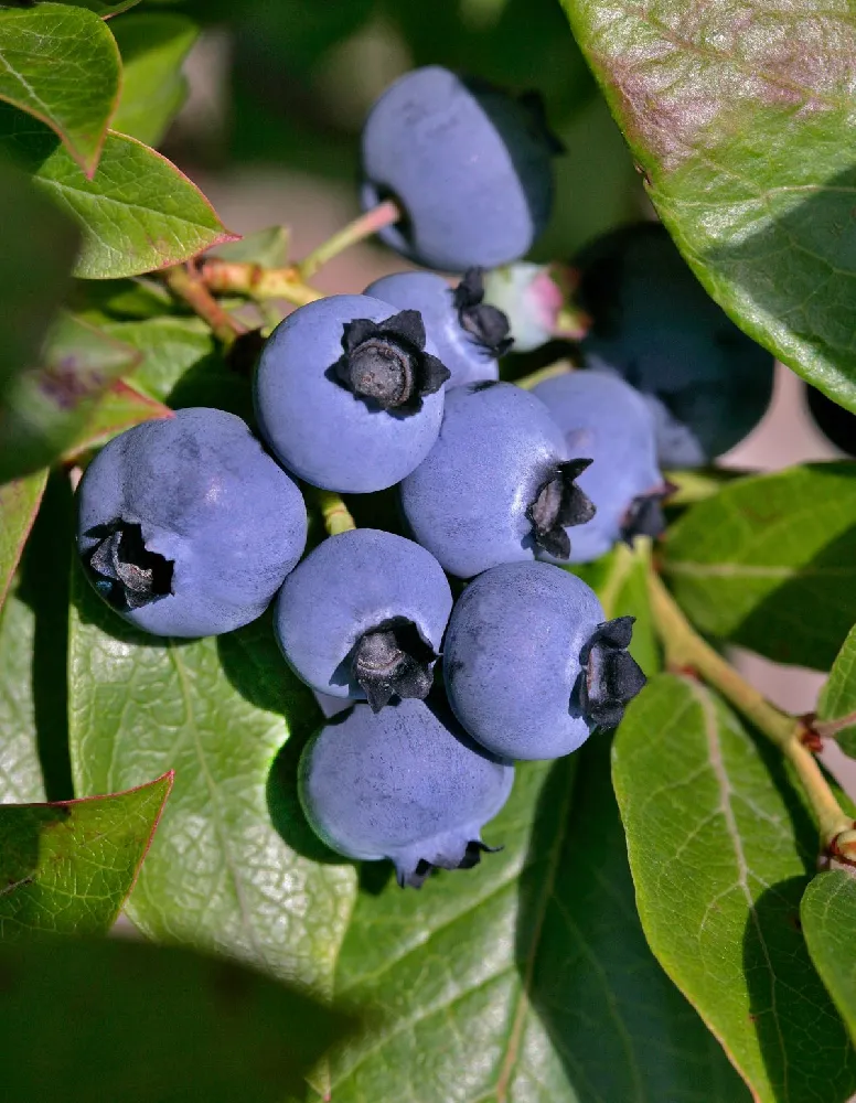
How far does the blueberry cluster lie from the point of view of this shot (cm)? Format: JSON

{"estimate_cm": 10.9}

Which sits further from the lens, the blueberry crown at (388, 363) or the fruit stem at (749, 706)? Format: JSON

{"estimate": "fruit stem"}

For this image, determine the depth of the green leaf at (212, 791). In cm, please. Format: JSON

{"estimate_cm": 11.9}

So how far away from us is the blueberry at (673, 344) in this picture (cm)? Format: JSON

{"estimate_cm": 13.1}

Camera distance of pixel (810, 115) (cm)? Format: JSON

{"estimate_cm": 11.5}

